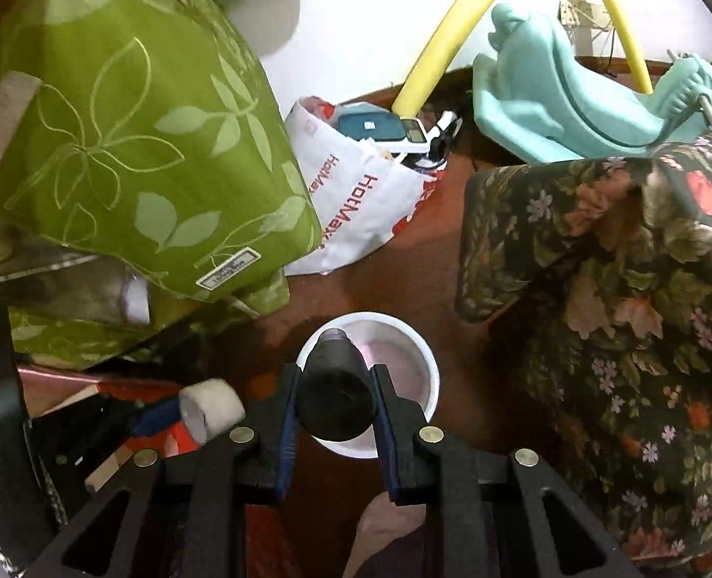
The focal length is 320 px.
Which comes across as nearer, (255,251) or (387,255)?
(255,251)

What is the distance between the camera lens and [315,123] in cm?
41.2

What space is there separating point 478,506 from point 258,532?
0.628 metres

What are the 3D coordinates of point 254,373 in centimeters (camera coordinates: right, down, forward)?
(-20.9, 17.5, 61.5)

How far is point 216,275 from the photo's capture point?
24.7 centimetres

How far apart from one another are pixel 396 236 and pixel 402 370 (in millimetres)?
266

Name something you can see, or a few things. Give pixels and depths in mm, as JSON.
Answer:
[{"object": "dark tube", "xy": [335, 389], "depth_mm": 99}, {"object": "white bin", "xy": [425, 369], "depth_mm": 382}]

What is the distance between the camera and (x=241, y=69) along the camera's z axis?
20.4cm

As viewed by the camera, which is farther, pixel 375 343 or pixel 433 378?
pixel 375 343

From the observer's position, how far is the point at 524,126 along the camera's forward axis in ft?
1.667

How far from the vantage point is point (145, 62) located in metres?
0.090

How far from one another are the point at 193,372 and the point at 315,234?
1.810 ft

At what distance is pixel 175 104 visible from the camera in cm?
11.7

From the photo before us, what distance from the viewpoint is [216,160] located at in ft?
0.521

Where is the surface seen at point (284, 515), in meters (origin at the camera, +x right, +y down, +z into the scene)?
(-0.140, 0.475, 0.526)

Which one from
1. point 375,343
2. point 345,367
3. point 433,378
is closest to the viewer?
point 345,367

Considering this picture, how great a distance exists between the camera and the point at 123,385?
0.388 metres

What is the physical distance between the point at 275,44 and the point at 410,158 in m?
0.360
